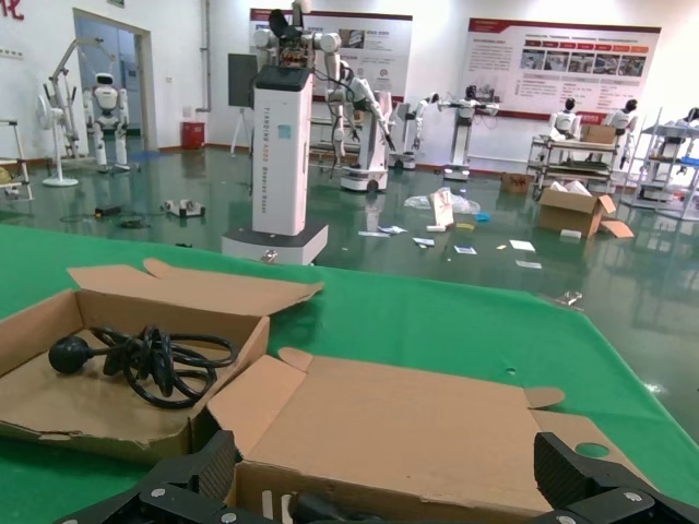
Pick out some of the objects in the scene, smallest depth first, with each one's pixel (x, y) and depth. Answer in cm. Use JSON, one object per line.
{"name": "open cardboard box", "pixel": [389, 442], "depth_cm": 33.8}
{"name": "open cardboard box", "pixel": [89, 411], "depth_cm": 39.2}
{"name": "coiled black cable", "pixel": [182, 376], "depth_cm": 45.3}
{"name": "white humanoid robot", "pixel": [280, 227], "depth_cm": 264.8}
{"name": "metal cart", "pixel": [11, 188], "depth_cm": 406.1}
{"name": "open cardboard box", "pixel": [559, 211], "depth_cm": 451.3}
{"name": "white standing fan", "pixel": [48, 117], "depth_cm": 476.7}
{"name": "clear plastic bag", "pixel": [461, 204], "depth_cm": 488.1}
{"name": "white humanoid robot", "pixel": [113, 104], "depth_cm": 535.1}
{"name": "white humanoid robot", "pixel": [625, 120], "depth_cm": 549.3}
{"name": "metal cart", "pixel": [654, 191], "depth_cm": 560.8}
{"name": "white humanoid robot", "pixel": [364, 165], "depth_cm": 579.7}
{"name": "metal cart", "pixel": [545, 153], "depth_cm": 580.8}
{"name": "wall poster", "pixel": [530, 69], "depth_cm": 634.8}
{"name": "wall poster", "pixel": [376, 47], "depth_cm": 661.0}
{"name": "white humanoid robot", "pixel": [458, 168], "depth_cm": 674.8}
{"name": "red box", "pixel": [193, 133], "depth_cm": 680.3}
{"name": "white humanoid robot", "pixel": [403, 157], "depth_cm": 693.0}

